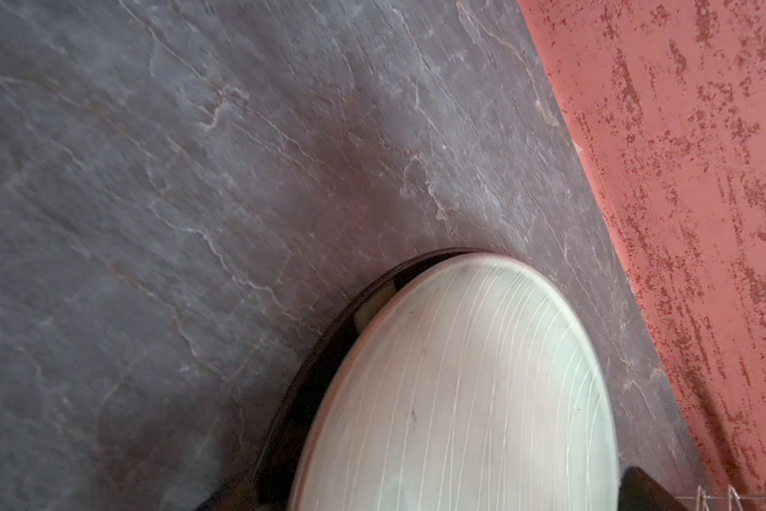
how much the gripper must go left-right, up-down and front-back for touching the round brown-rimmed beige plate at x=454, y=504? No need to be exact.
=> right: 0.01 m / down: 0.07 m / forward: 0.04 m
